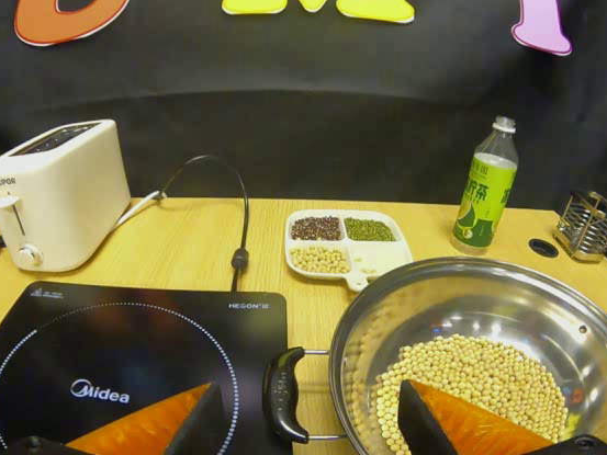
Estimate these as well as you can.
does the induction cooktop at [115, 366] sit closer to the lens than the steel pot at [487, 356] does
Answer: Yes.
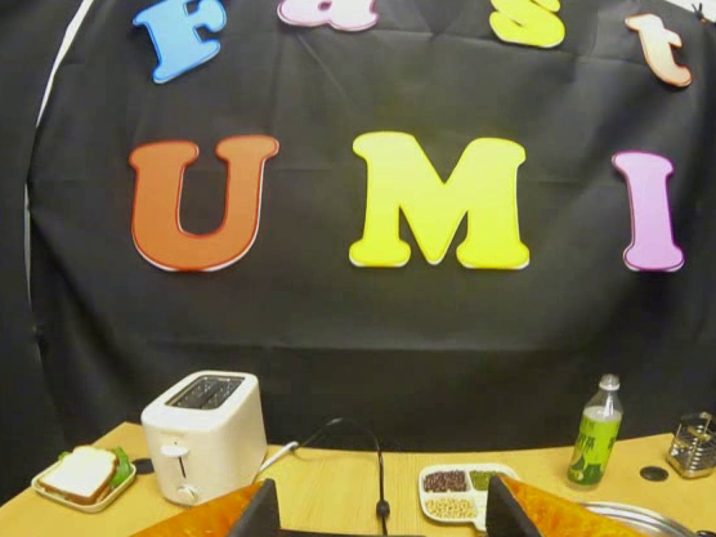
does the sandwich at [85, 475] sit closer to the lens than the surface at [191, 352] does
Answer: Yes.
